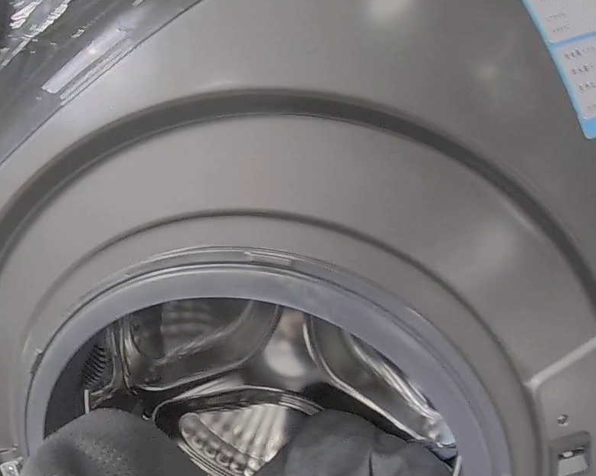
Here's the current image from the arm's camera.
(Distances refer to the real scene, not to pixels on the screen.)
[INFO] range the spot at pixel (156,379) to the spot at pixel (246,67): 46.5 cm
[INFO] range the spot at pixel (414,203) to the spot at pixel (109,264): 15.1 cm
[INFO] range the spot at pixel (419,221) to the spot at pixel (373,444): 26.6 cm
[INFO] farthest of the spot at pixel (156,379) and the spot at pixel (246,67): the spot at pixel (156,379)
